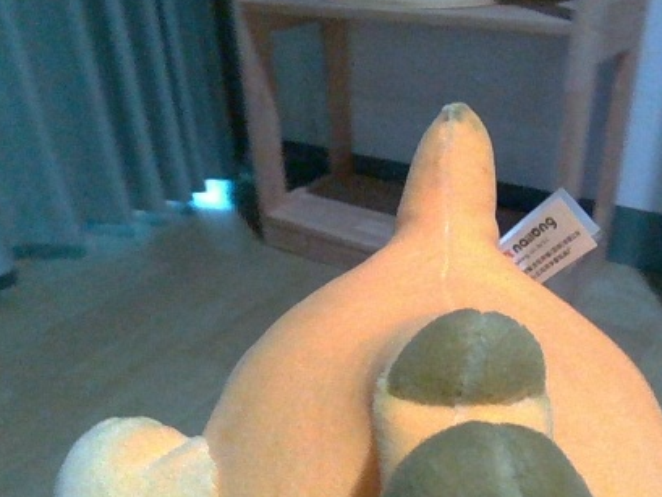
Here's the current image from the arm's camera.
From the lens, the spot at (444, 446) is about 69 mm away.
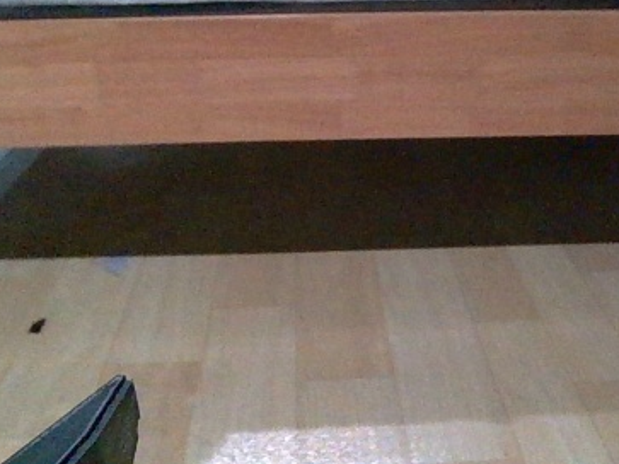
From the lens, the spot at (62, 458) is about 82 mm away.
